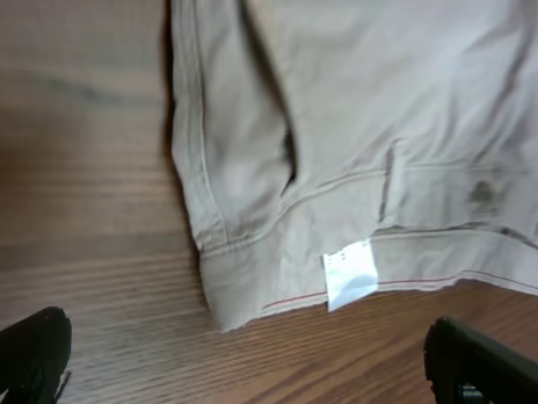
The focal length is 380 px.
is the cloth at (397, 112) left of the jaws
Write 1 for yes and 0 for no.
0
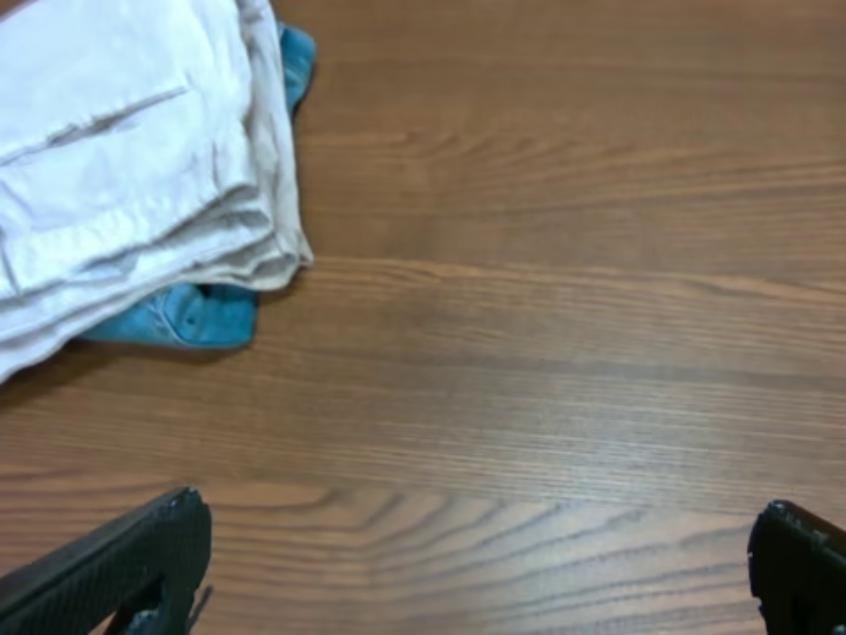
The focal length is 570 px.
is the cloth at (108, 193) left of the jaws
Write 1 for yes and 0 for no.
1
